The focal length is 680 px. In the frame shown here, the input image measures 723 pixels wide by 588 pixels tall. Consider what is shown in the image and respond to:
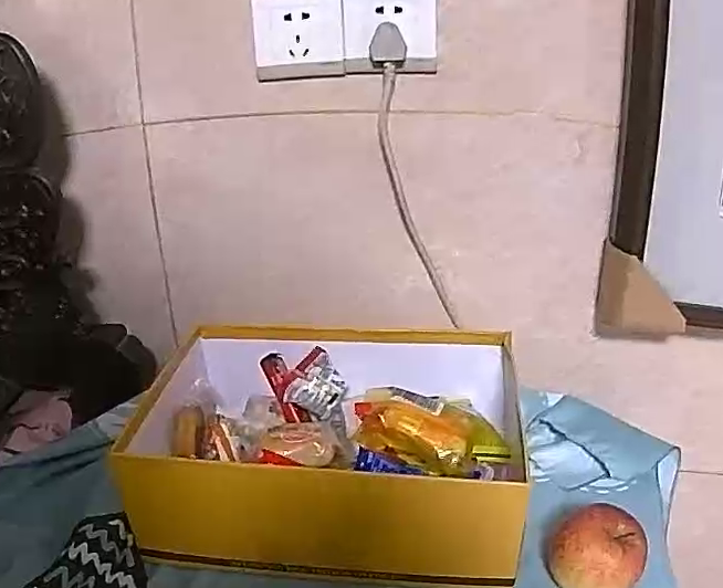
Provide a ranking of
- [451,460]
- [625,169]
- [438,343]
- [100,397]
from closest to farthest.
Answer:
[451,460]
[625,169]
[438,343]
[100,397]

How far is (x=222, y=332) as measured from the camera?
694mm

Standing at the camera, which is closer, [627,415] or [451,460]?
[451,460]

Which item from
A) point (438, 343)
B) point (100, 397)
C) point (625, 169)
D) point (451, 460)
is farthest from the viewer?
point (100, 397)

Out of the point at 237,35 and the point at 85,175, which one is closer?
the point at 237,35

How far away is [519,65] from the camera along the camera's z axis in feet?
1.978

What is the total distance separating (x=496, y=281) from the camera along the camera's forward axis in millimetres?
696

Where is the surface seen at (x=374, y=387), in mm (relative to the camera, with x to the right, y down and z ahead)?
(13, 95, 689)

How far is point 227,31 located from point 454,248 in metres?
0.316

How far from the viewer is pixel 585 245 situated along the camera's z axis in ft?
2.174

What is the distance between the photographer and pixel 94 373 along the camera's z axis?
2.353ft

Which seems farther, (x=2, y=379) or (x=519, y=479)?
(x=2, y=379)

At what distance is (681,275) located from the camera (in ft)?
2.038

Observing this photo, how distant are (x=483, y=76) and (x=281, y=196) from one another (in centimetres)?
23.3

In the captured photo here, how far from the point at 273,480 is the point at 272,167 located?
0.336 meters

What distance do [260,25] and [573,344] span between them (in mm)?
457

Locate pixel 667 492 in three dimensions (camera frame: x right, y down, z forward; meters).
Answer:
(0.321, 0.194, 0.638)

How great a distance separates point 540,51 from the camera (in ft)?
1.947

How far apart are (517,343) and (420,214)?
0.174 m

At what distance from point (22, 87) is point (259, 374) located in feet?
1.280

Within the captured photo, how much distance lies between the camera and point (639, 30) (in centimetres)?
53.2

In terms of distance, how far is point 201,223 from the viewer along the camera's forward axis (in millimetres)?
718

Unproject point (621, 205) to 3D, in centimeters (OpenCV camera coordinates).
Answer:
(23.9, -9.2, 60.3)
